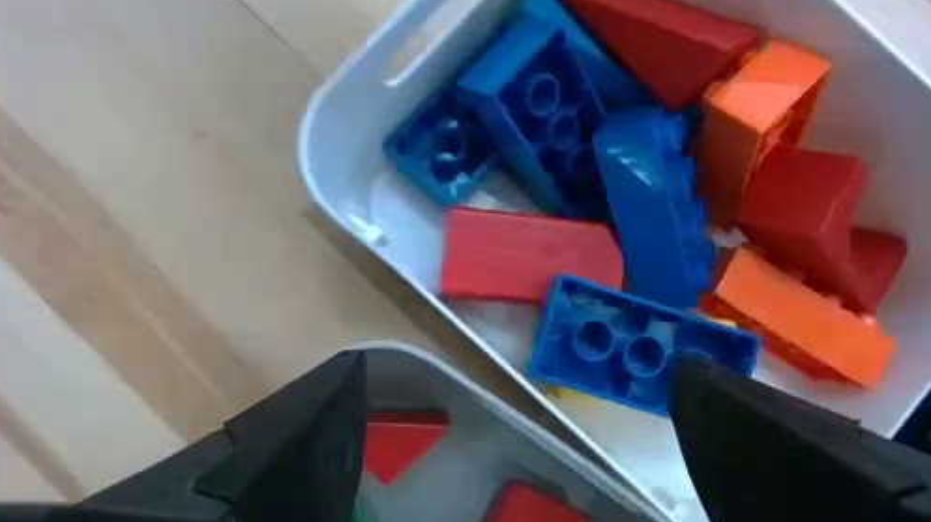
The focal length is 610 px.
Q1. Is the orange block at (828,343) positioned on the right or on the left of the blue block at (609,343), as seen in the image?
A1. right

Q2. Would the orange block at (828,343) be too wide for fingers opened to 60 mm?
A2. no

